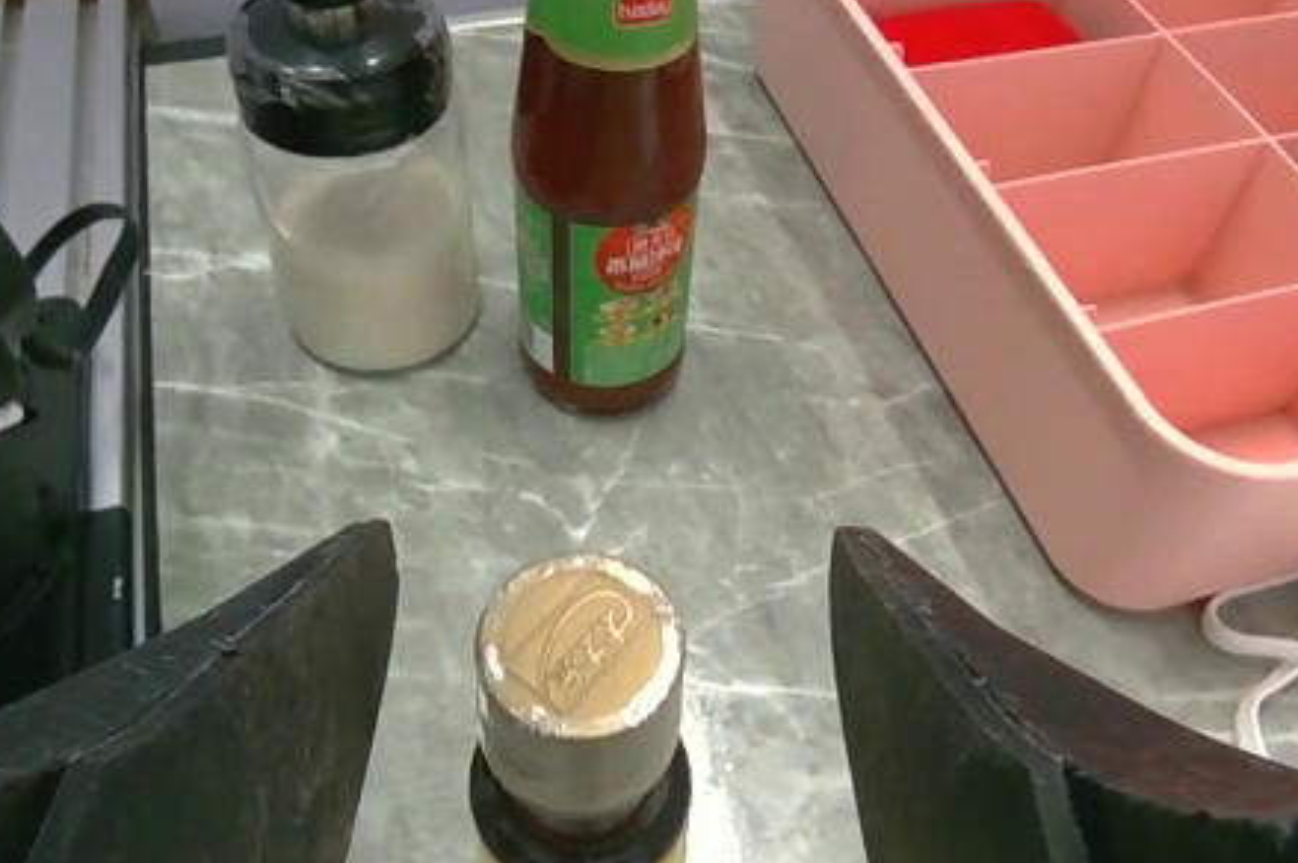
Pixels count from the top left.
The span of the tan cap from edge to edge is 25 mm.
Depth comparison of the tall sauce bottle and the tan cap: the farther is the tall sauce bottle.
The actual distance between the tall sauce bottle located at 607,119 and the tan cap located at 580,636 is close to 164 mm.
